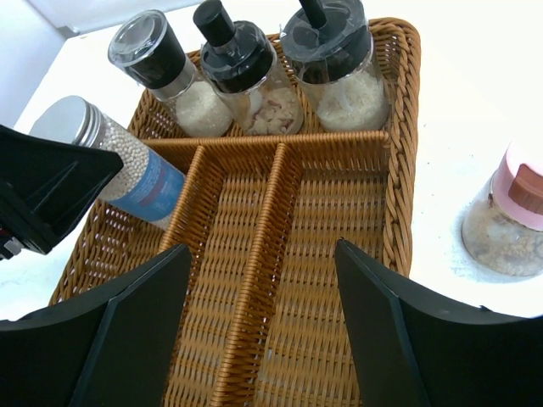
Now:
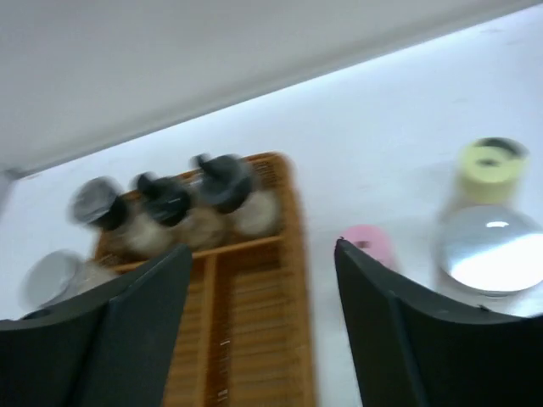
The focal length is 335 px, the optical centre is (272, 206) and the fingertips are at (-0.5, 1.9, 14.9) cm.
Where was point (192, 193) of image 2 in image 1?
[270, 50]
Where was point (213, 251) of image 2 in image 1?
[281, 138]
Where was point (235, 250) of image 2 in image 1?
[314, 141]
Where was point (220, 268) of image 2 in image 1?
[289, 164]
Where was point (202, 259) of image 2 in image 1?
[264, 147]
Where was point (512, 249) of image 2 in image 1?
out of view
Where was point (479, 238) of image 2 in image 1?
out of view
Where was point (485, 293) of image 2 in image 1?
out of view
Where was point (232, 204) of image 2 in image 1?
[326, 71]
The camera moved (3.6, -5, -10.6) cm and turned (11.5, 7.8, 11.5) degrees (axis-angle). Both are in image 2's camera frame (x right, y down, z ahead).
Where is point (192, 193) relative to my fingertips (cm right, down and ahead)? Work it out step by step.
In image 1: (270, 50)
Lens distortion: small
With the camera's turn undone = (270, 50) rotated by (-11.5, -7.8, -11.5) degrees = (203, 131)
Shift in y = 131 - 193 = -62 px
Pixels from centre = 131 - 206 = -75 px
Depth = (focal length * move down - pixels from centre * move ahead) / shift = (335 * (-5) - (-75) * (-10.6)) / (-62) = (-1675 - 795) / (-62) = -2470 / (-62) = 39.8 cm
Right of the camera ≈ -9.7 cm
Down from the camera ≈ -1.5 cm
From the fingertips = (right, down, depth) - fingertips = (-9.7, -1.5, 39.8) - (-0.5, 1.9, 14.9) = (-9.2, -3.4, 24.9) cm
Between the fingers? no
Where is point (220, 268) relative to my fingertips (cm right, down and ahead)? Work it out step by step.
In image 1: (289, 164)
Lens distortion: small
With the camera's turn undone = (289, 164) rotated by (-11.5, -7.8, -11.5) degrees = (242, 233)
Shift in y = 233 - 268 = -35 px
Pixels from centre = 233 - 206 = 27 px
Depth = (focal length * move down - pixels from centre * move ahead) / shift = (335 * (-5) - 27 * (-10.6)) / (-35) = (-1675 - (-286.2)) / (-35) = -1388.8 / (-35) = 39.7 cm
Right of the camera = (x - centre x) * depth / focal length = (220 - 272) * 39.7 / 335 = -6.2 cm
Down from the camera = (y - centre y) * depth / focal length = (268 - 206) * 39.7 / 335 = 7.3 cm
From the fingertips = (right, down, depth) - fingertips = (-6.2, 7.3, 39.7) - (-0.5, 1.9, 14.9) = (-5.7, 5.4, 24.8) cm
Between the fingers? no
